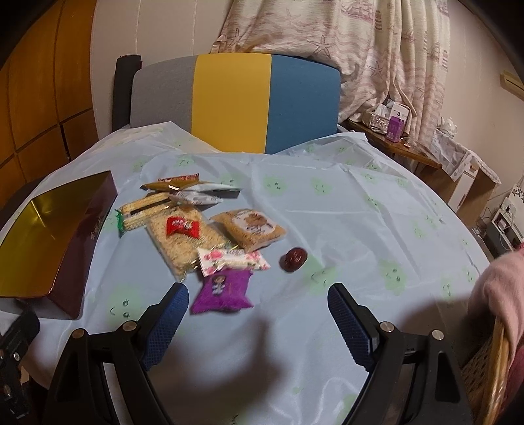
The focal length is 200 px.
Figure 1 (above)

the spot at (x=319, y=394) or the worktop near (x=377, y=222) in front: The spot at (x=319, y=394).
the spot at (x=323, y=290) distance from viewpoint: 19.8 centimetres.
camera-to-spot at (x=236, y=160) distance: 41.5 centimetres.
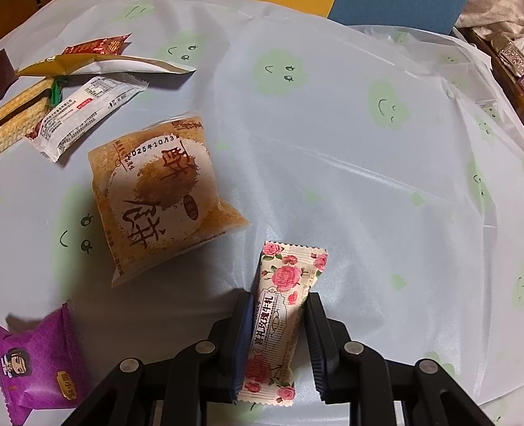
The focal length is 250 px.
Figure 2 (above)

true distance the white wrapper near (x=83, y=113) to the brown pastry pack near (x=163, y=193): 9.7 centimetres.
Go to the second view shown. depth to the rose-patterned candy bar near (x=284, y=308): 10.9 centimetres.
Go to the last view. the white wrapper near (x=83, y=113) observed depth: 12.7 centimetres.
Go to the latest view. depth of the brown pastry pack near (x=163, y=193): 10.8 centimetres.
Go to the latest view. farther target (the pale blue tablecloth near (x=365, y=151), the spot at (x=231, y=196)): The pale blue tablecloth near (x=365, y=151).
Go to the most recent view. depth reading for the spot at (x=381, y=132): 17.3 centimetres.
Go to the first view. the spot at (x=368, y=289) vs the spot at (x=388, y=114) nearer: The spot at (x=368, y=289).
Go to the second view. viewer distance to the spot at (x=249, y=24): 20.1 centimetres.
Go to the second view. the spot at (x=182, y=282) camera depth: 11.4 centimetres.
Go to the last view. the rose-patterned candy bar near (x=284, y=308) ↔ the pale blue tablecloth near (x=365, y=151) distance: 11.9 centimetres.
